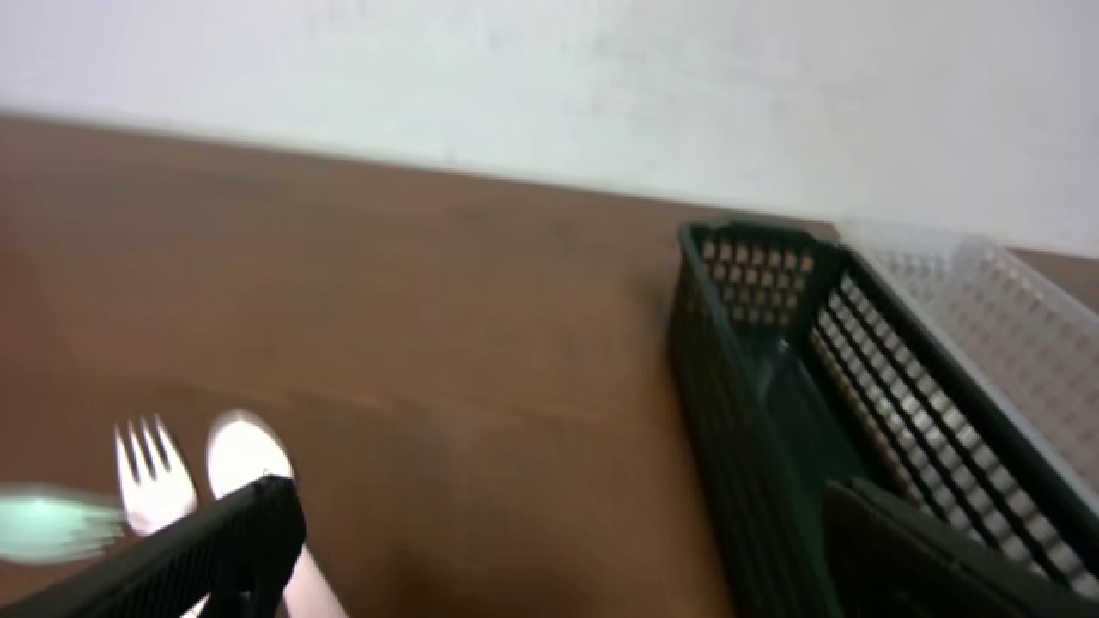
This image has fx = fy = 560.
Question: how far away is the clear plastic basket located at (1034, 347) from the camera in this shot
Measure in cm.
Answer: 36.3

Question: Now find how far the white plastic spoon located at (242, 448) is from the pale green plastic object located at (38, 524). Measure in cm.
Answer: 7.8

